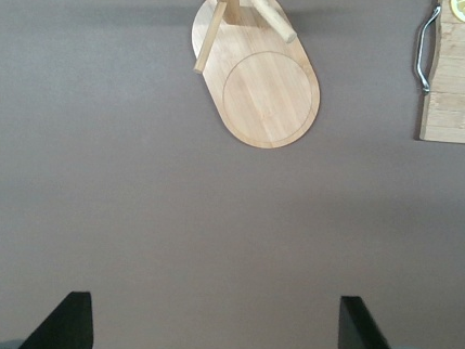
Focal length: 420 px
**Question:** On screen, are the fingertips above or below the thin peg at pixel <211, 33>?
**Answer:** below

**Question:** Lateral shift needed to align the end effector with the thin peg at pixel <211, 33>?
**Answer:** 2.1 cm to the left

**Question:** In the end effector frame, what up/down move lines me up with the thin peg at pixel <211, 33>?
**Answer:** 16.4 cm up

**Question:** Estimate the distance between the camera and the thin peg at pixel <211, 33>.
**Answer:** ~41.3 cm

